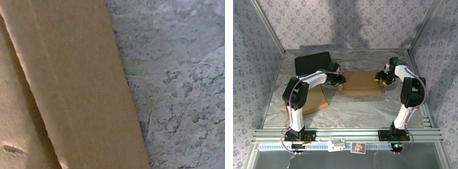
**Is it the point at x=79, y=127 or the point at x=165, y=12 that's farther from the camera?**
the point at x=165, y=12

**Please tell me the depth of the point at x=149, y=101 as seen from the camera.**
4.8 in

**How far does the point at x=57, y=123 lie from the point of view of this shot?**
3.1 in

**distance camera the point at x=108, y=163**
3.7 in

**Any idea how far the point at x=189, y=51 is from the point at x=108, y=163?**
2.0 in

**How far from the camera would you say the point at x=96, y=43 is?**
4.0 in

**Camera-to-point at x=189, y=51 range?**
4.4 in

